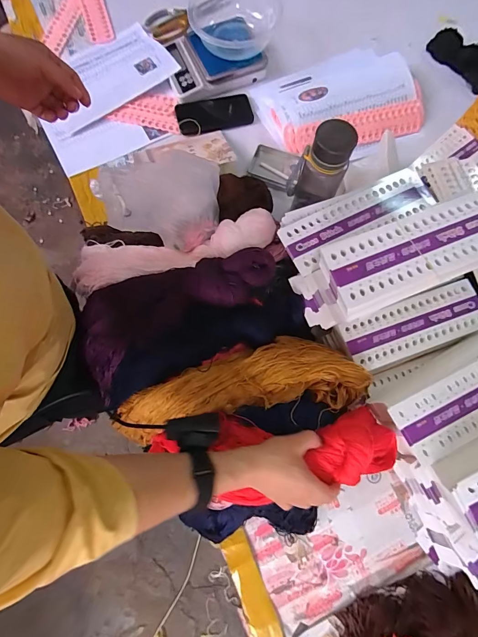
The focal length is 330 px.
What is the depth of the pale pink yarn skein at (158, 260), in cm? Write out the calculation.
Edges: (74, 274), (273, 219)
Real size ≈ 35.7 cm
Size in the image = √((273 − 74)² + (274 − 219)²) = 206 px
Depth = focal length × real size / size in the image = 330 × 35.7 / 206 = 57.2 cm
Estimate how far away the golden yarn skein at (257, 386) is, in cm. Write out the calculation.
Edges: (112, 420), (369, 372)
Real size ≈ 40.6 cm
Size in the image = √((369 − 112)² + (420 − 372)²) = 261 px
Depth = focal length × real size / size in the image = 330 × 40.6 / 261 = 51.3 cm
